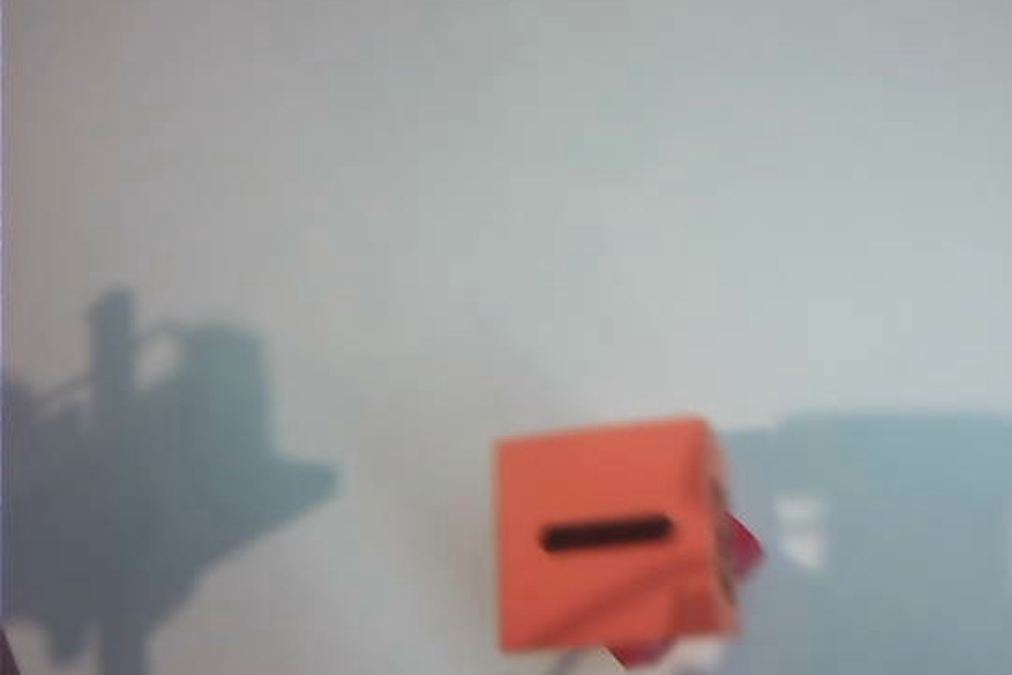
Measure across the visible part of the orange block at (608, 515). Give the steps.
Physical size ≈ 4.7 cm
Endpoints: (601, 428), (620, 644)
Size in pixels = √((620 - 601)² + (644 - 428)²) = 217 px
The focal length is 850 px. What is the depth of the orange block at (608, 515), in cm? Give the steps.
Depth = focal length · physical size / size in pixels = 850 · 4.7 / 217 = 18.4 cm
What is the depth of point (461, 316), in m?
0.326
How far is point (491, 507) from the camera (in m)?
0.301
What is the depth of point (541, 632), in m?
0.184
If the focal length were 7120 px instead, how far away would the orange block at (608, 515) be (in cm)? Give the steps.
Depth = focal length · physical size / size in pixels = 7120 · 4.7 / 217 = 154.2 cm
